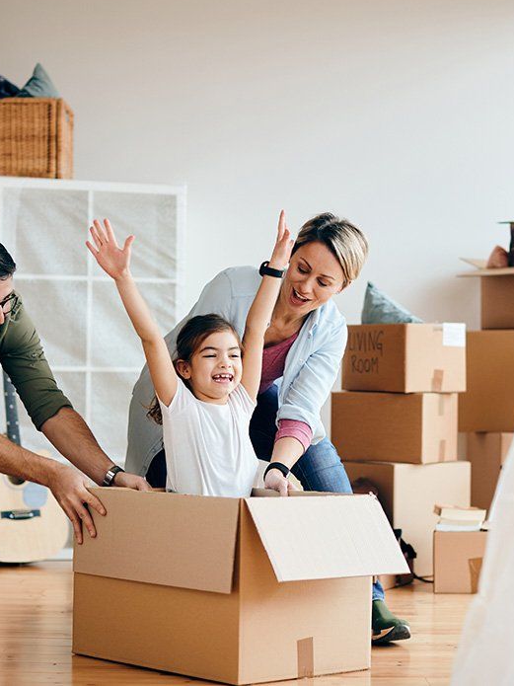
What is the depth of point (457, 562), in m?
3.254
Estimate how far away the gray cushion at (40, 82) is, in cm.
381.2
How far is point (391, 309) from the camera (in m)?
3.703
